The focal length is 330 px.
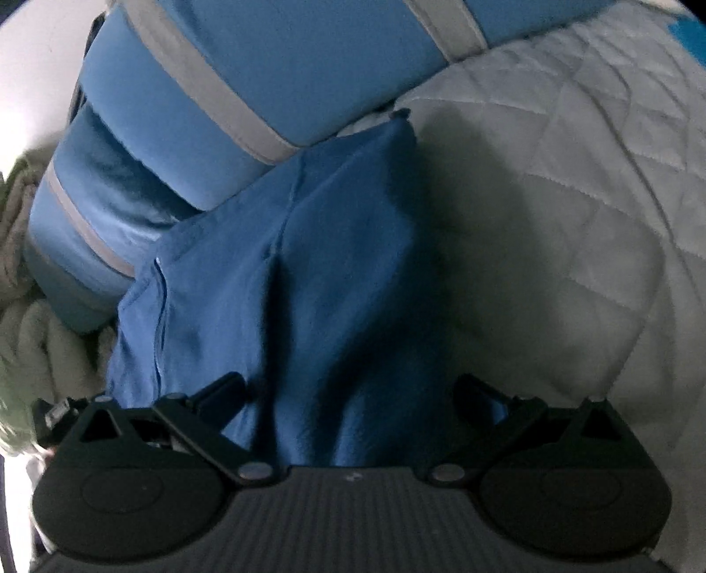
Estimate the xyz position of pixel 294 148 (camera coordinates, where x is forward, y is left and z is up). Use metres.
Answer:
(0.286, 0.057, 0.145)

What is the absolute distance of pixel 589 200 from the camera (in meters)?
0.143

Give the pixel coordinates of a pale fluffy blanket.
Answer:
(53, 335)

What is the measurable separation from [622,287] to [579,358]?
0.043m

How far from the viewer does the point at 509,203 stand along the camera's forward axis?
6.93 inches

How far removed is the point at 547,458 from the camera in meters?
0.054

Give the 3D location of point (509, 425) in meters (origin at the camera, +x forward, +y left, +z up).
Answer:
(0.073, -0.040, -0.032)

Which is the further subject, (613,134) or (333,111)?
(333,111)

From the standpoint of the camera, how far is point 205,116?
263 millimetres

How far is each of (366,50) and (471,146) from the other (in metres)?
0.113

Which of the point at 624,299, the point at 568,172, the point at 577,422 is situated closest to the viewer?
the point at 577,422

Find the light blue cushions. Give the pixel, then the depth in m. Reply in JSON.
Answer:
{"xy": [265, 66], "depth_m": 0.219}

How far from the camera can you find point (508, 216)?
0.175 m

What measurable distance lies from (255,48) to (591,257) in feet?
0.946

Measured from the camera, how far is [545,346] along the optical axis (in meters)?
0.142

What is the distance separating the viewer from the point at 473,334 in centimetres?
16.7

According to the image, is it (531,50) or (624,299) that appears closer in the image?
(624,299)

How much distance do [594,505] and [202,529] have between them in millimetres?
67

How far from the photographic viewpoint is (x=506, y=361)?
0.152m

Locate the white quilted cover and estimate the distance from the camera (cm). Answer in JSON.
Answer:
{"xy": [574, 199], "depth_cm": 15.0}
